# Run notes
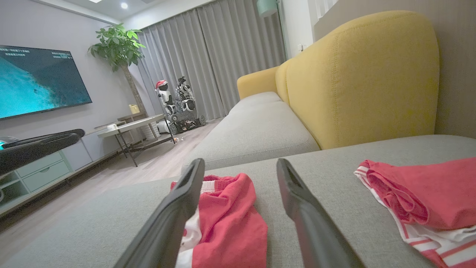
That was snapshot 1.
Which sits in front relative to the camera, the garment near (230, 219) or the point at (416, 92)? The garment near (230, 219).
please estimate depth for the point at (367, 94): 50.6 centimeters.
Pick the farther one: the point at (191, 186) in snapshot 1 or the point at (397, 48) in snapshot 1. The point at (397, 48) in snapshot 1.
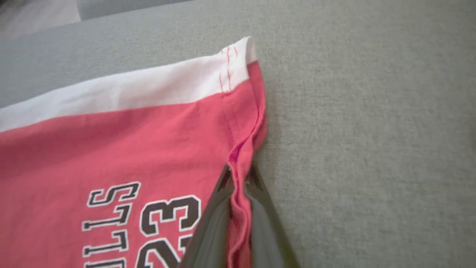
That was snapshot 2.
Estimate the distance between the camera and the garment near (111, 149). 11.0 centimeters.
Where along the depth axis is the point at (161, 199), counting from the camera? 9.6 centimeters.
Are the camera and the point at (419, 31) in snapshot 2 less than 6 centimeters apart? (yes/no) No.
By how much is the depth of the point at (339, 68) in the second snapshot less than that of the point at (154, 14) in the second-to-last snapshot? 331.7 centimeters.
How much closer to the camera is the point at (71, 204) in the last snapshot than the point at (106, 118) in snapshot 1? 272.6 centimeters.
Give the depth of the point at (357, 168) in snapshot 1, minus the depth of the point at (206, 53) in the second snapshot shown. 19.6 centimeters.
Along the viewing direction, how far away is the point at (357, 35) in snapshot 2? 13.5 centimeters.
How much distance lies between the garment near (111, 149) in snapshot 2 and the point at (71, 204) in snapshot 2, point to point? 3.7 centimeters.
